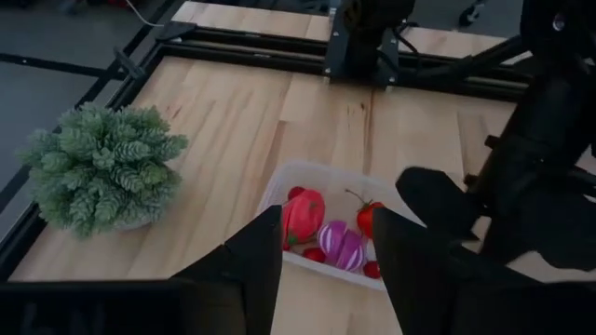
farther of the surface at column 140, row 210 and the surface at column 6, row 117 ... The surface at column 6, row 117
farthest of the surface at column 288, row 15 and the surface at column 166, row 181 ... The surface at column 288, row 15
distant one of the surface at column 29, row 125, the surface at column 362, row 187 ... The surface at column 29, row 125
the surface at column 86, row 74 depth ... 1820 millimetres
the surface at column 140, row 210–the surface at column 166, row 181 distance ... 39 millimetres
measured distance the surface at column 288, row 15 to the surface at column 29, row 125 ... 1714 millimetres
